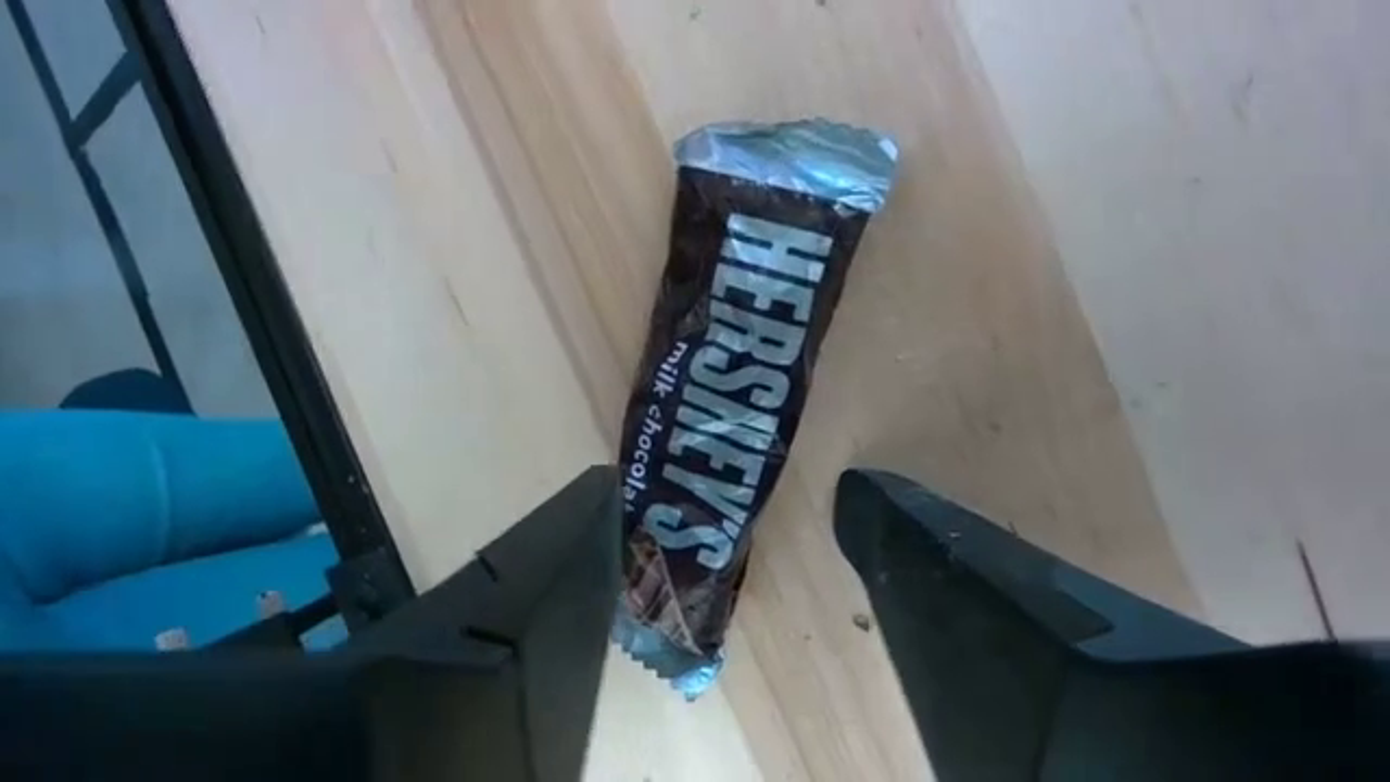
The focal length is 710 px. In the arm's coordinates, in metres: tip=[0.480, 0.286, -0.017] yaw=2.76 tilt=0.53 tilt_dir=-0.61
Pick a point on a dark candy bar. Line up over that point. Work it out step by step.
Dark candy bar: pixel (785, 185)
Where the gripper would land: (764, 502)
Offset right in the image ≈ 0.002 m
Offset up in the image ≈ 0.047 m
Image right, in the arm's axes = (cos(yaw), sin(yaw)) = (cos(2.76), sin(2.76)) = (-0.928, 0.372)
Image up, in the arm's axes = (-sin(yaw), cos(yaw)) = (-0.372, -0.928)
Move = offset right * image right + offset up * image up = 0.002 * (-0.928, 0.372) + 0.047 * (-0.372, -0.928) = (-0.019, -0.043) m
Goal = tip + move = (0.480, 0.286) + (-0.019, -0.043) = (0.461, 0.243) m
Distance to move = sqrt((-0.019)^2 + (-0.043)^2) = 0.047 m
Lined up to begin with (within 0.02 m)? 0.047 >= 0.02, so no
